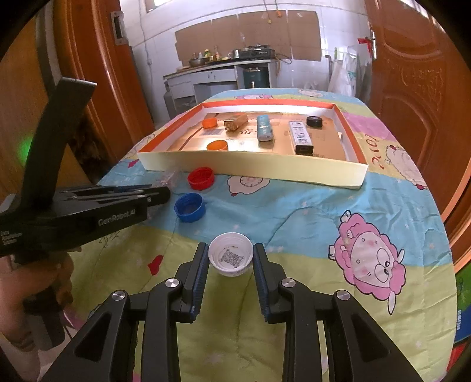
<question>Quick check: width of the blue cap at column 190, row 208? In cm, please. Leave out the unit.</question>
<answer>2.9</answer>
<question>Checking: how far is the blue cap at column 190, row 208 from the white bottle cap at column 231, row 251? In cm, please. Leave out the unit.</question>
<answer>7.9</answer>
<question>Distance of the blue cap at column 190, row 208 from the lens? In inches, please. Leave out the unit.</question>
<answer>7.1</answer>
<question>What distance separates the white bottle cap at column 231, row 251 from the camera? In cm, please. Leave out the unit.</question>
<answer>11.9</answer>
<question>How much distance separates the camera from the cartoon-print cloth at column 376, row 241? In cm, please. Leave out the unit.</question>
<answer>11.9</answer>
